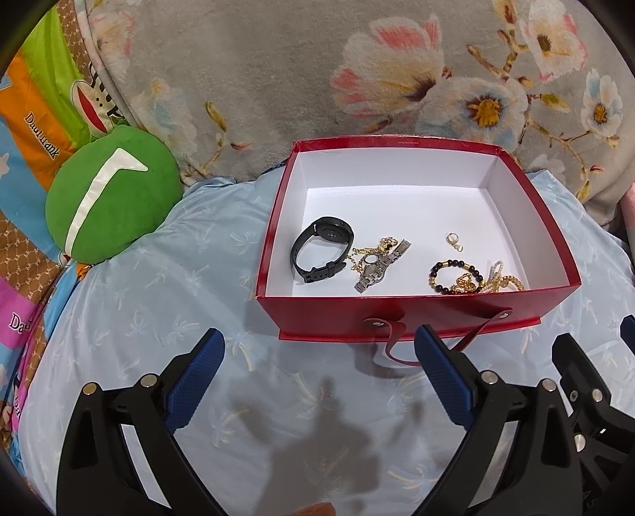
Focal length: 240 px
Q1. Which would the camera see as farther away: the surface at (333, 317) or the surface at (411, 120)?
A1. surface at (411, 120)

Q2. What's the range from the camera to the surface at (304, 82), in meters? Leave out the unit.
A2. 0.310

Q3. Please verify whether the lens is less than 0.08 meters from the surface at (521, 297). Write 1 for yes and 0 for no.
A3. 0

